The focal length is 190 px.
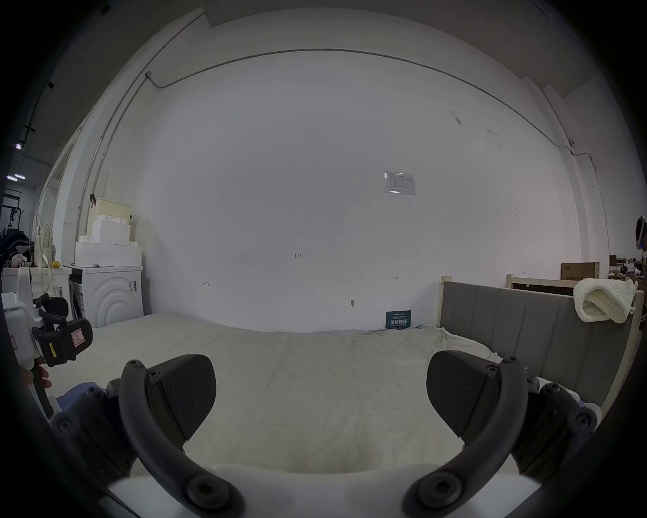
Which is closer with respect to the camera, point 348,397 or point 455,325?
point 348,397

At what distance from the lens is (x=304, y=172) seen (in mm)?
1177

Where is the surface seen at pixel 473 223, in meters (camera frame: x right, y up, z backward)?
(1.151, 0.281, -1.171)

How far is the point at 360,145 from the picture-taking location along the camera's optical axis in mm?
1183

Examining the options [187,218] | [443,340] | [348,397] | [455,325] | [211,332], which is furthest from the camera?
[187,218]

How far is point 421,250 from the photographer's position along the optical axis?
3.833ft

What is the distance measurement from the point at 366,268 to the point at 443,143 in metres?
1.232

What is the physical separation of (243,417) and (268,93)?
2.024m

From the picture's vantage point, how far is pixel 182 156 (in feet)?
3.849

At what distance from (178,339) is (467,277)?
1878mm

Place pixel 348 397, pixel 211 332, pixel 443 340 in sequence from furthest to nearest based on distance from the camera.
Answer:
1. pixel 211 332
2. pixel 443 340
3. pixel 348 397

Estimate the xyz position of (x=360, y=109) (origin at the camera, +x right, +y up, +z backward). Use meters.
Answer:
(0.289, 1.176, -1.189)

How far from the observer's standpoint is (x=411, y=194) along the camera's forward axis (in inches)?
46.34

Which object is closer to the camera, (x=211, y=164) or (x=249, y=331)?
(x=249, y=331)

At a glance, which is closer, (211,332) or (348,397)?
(348,397)

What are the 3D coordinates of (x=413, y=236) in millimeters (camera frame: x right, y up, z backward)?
(591, 153, -1171)

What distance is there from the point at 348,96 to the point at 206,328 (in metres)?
1.988

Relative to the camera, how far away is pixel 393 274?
45.84 inches

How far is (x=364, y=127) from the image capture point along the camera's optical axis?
3.889ft

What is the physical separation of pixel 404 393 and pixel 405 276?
31.80 inches

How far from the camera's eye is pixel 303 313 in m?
1.148

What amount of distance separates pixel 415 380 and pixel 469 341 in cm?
39.0

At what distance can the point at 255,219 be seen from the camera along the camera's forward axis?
1.167 m
